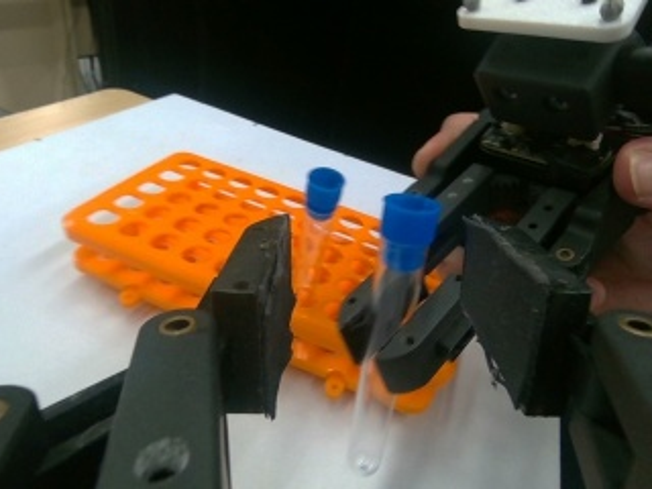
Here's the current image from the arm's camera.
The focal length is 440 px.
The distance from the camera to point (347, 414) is 0.248 m.
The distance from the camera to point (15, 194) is 0.355 m.
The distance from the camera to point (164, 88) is 1.396 m.
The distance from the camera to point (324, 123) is 1.203 m.
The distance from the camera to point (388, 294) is 0.137 m.
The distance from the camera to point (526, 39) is 0.158 m.
